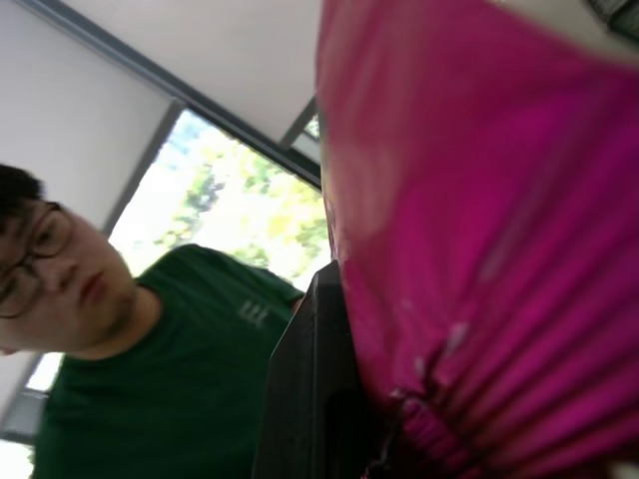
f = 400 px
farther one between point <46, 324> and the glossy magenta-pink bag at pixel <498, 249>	Point <46, 324>.
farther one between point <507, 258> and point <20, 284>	Point <20, 284>.
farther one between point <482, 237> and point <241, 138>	Point <241, 138>.
